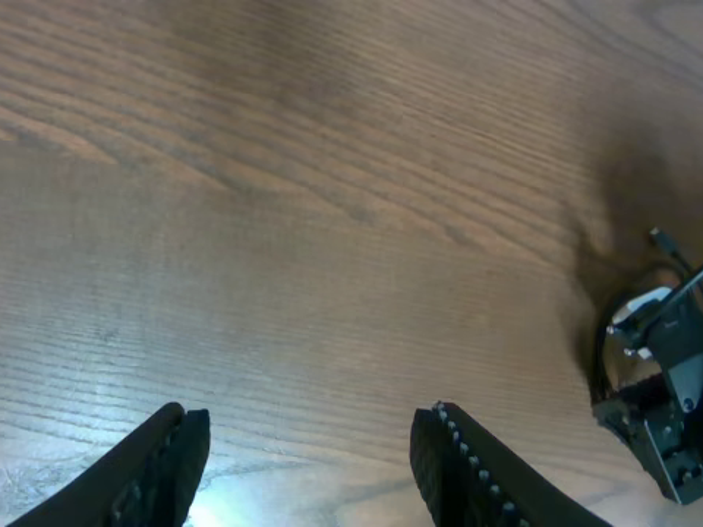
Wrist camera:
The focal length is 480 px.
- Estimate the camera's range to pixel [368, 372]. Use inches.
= 14.2
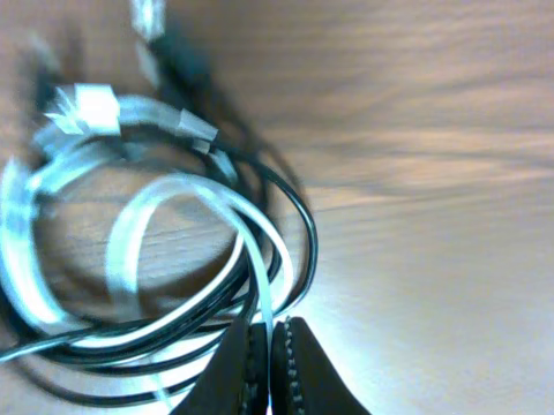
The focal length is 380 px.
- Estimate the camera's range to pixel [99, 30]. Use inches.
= 6.8
